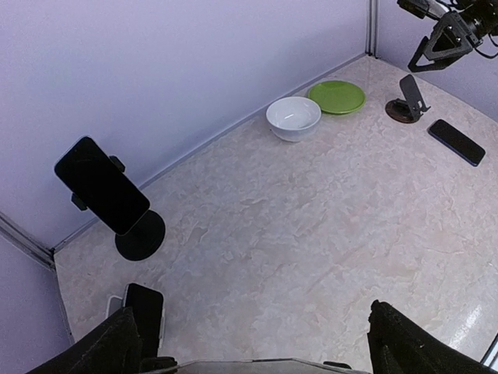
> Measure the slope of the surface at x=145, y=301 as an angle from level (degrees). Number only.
68
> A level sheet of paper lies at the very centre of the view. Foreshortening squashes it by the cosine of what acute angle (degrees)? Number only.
40
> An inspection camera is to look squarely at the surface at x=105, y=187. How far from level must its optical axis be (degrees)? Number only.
21
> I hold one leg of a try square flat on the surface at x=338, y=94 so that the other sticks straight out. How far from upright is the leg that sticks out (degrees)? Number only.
5
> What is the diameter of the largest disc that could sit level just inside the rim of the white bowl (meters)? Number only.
0.110
